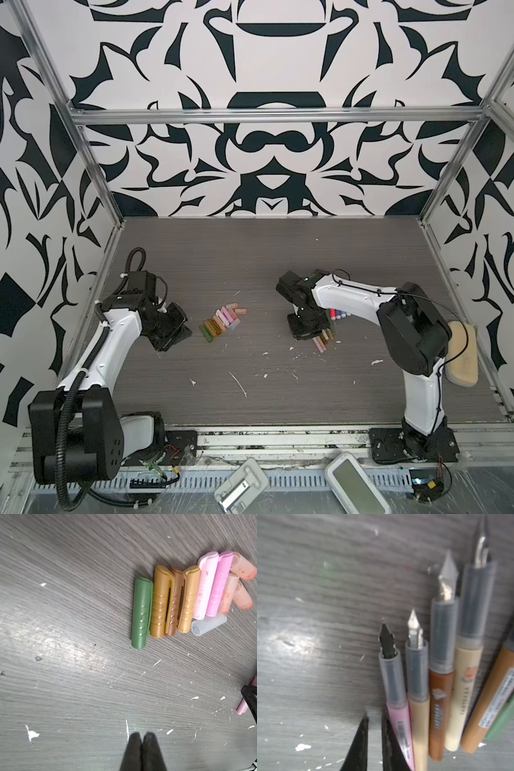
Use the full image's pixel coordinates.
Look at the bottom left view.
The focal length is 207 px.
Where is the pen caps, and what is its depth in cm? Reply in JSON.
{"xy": [189, 599], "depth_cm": 18.3}
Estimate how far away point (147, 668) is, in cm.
21.5
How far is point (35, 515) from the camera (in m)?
0.112
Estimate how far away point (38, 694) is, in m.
0.165
